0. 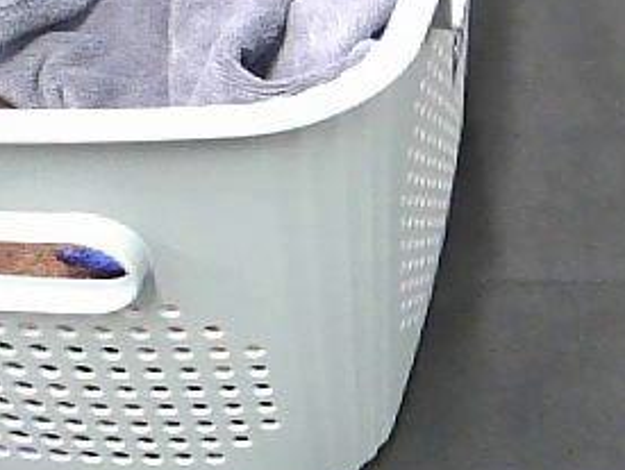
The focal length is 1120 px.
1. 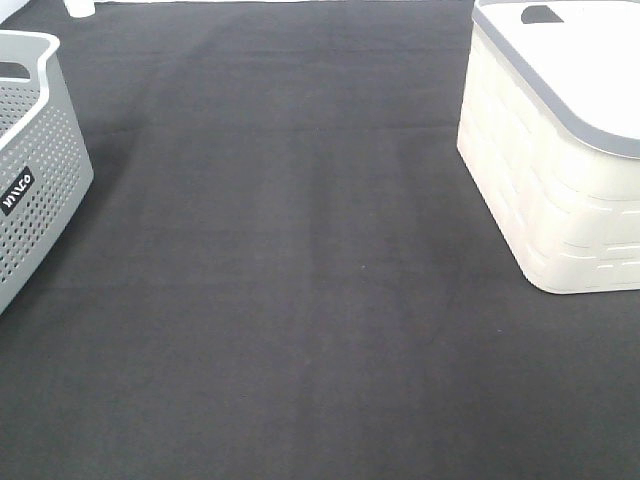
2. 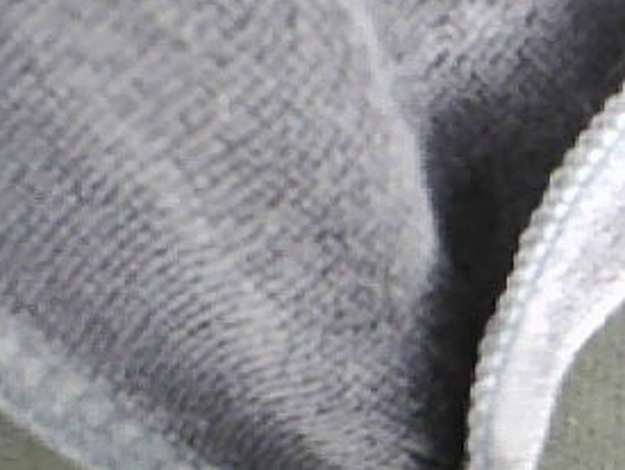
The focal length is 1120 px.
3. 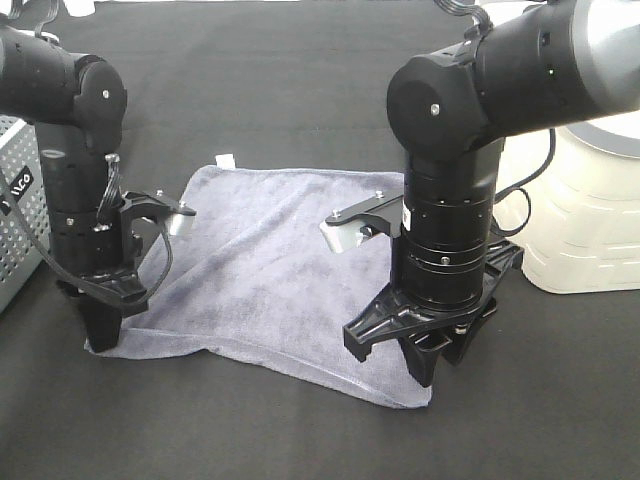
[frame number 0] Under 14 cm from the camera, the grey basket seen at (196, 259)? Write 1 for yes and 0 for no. 0
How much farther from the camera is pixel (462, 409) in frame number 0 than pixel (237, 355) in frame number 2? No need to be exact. 31 cm
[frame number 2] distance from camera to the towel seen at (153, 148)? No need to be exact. Approx. 11 cm
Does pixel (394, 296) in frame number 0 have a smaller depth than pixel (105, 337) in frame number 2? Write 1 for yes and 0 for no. 0
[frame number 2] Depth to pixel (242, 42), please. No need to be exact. Approx. 10 cm
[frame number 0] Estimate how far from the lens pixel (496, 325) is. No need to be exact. Approx. 45 cm
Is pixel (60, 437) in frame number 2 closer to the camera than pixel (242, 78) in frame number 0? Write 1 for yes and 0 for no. 1
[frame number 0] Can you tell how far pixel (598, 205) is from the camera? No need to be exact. Approx. 49 cm
